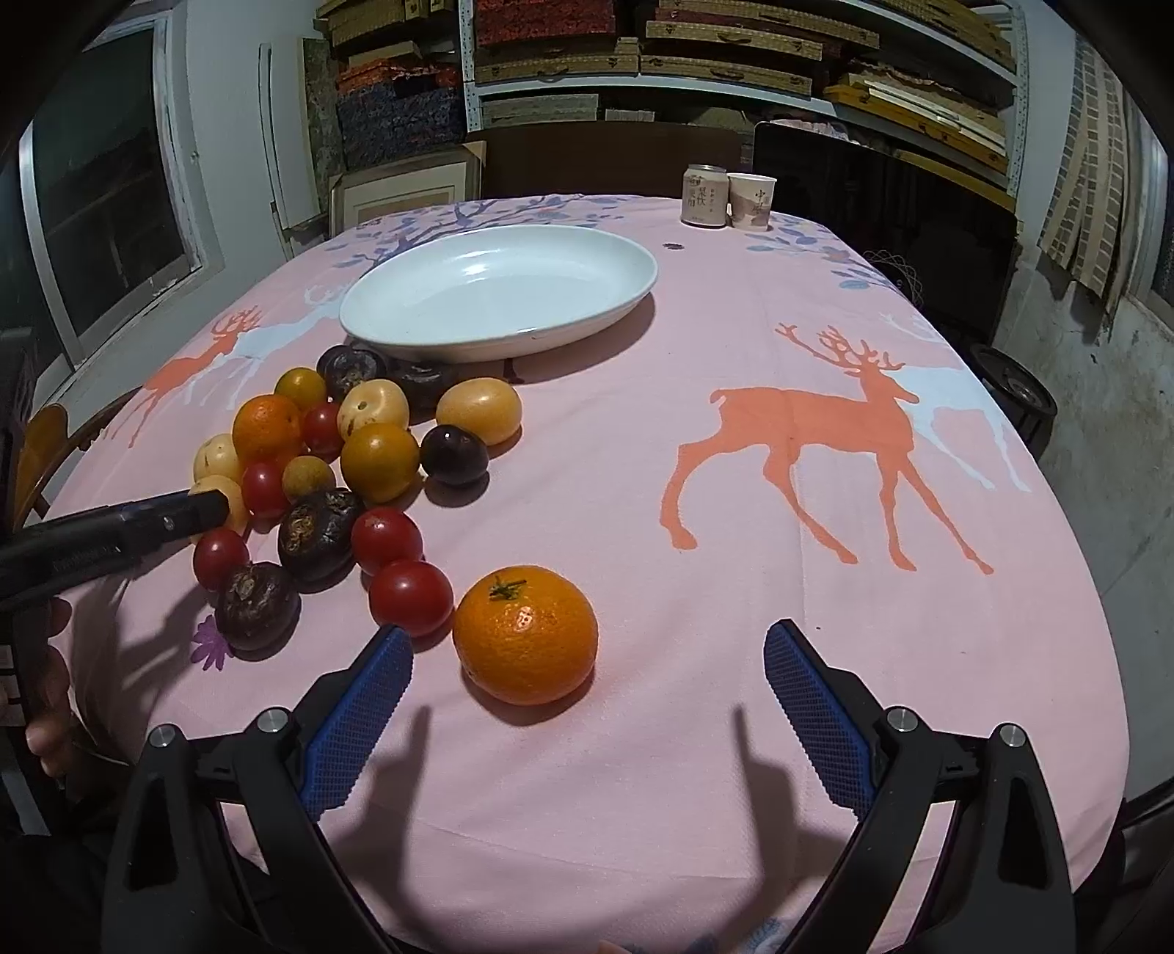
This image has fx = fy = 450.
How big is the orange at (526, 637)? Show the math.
True size ≈ 4.3 cm
Edges: (500, 570), (552, 701)
Size in pixels = √((552 − 500)² + (701 − 570)²) = 141 px
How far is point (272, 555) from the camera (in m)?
0.181
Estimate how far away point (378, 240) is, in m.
0.545
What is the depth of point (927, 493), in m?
0.197
